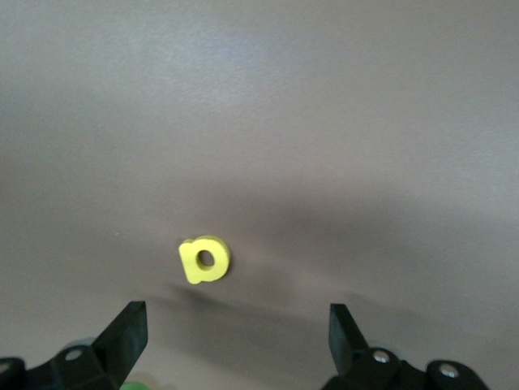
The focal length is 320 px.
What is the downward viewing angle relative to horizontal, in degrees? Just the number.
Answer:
80
